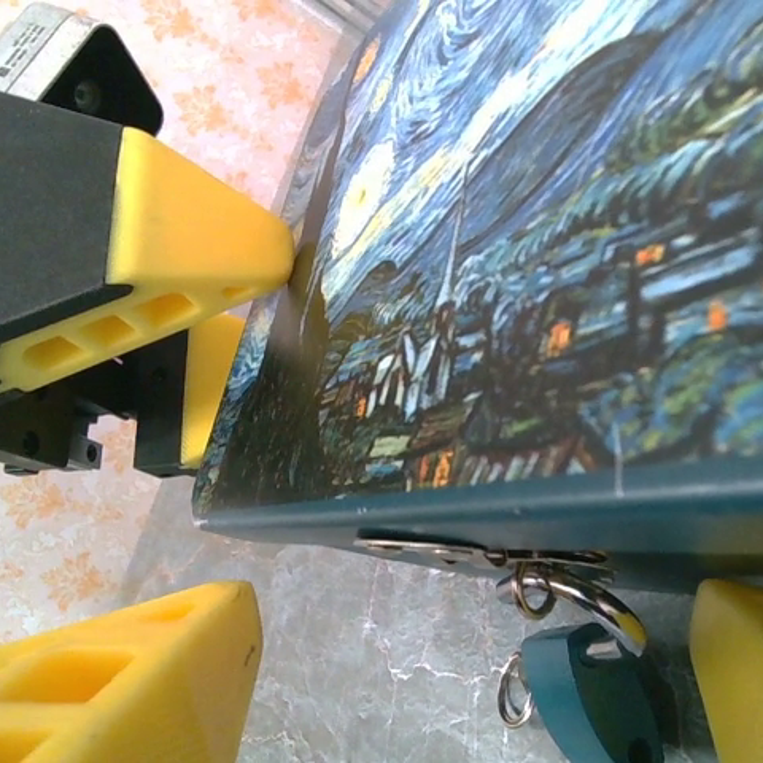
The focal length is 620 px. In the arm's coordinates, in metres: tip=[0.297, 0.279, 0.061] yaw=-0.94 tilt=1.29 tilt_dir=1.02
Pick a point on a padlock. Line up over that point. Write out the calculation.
Padlock: pixel (593, 720)
Going straight down, the gripper lands at: (574, 632)
Offset right in the image ≈ -0.001 m
Offset up in the image ≈ -0.013 m
Image right, in the arm's axes = (cos(yaw), sin(yaw)) = (cos(-0.94), sin(-0.94)) = (0.590, -0.808)
Image up, in the arm's axes = (-sin(yaw), cos(yaw)) = (0.808, 0.590)
Move = offset right × image right + offset up × image up = -0.001 × (0.590, -0.808) + (-0.013) × (0.808, 0.590) = (-0.011, -0.007) m
Target = tip + move = (0.297, 0.279) + (-0.011, -0.007) = (0.286, 0.272) m
Length of the move = √((-0.011)² + (-0.007)²) = 0.013 m
Lined up to begin with (within 0.02 m)? 0.013 < 0.02, so yes
